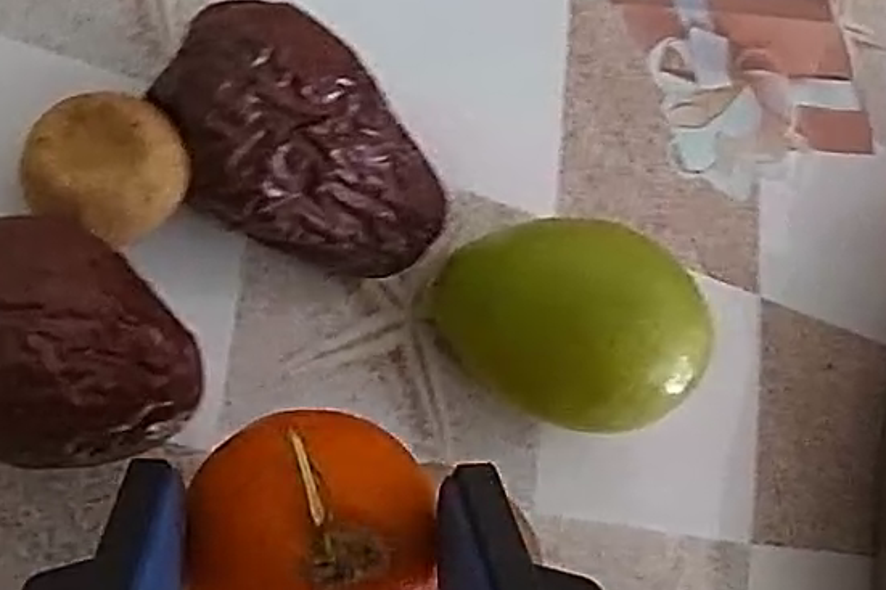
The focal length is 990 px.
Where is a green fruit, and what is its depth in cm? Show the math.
Location: (570, 322)
Edges: (514, 407), (633, 229)
Size in the image = √((633 − 514)² + (407 − 229)²) = 214 px
True size ≈ 3.8 cm
Depth = focal length × true size ÷ size in the image = 990 × 3.8 ÷ 214 = 17.6 cm
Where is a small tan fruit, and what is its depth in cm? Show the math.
Location: (103, 169)
Edges: (28, 129), (184, 200)
Size in the image = √((184 − 28)² + (200 − 129)²) = 171 px
True size ≈ 2.7 cm
Depth = focal length × true size ÷ size in the image = 990 × 2.7 ÷ 171 = 15.6 cm
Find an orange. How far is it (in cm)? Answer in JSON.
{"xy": [312, 539], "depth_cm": 11.7}
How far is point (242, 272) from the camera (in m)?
0.17
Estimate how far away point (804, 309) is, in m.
0.23
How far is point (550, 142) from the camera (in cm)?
21.0
